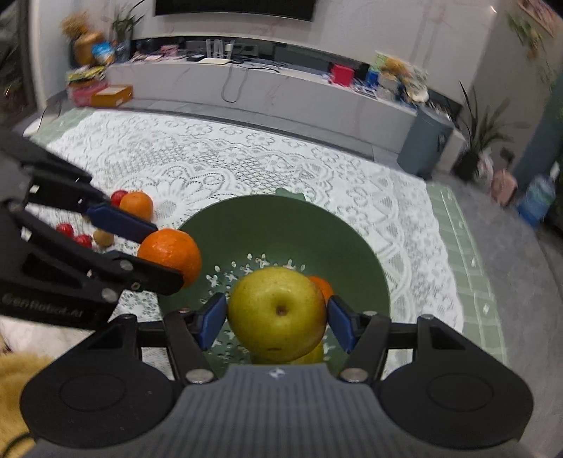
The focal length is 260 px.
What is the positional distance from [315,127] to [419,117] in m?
0.689

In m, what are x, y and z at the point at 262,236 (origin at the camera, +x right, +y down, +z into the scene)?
(-0.018, -0.001, 0.302)

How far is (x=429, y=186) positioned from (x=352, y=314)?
0.551m

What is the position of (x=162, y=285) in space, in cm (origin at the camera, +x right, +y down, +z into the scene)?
(-6.7, 2.8, 14.1)

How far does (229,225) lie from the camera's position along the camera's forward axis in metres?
0.277

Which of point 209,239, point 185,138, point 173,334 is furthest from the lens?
point 185,138

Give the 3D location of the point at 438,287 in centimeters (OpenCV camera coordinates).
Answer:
(23.8, 7.4, 33.4)

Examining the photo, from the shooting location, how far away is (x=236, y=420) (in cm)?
4.0

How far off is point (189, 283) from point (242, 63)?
5.918ft

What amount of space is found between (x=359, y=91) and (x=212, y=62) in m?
1.006

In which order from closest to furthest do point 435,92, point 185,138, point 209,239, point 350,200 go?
point 209,239 → point 350,200 → point 185,138 → point 435,92

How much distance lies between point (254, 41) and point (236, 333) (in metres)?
2.009

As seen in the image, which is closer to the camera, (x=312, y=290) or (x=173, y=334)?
(x=173, y=334)

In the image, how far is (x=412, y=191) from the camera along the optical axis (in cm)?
50.0

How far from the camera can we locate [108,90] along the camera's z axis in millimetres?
1556

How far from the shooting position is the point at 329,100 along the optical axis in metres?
1.490

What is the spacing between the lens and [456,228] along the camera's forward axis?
444 mm

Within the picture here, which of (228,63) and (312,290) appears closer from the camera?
(312,290)

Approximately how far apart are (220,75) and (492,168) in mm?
2248

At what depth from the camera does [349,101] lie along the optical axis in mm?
1467

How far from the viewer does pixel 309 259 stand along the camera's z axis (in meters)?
0.306

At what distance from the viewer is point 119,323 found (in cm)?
8.3

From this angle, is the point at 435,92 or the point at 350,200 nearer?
the point at 350,200
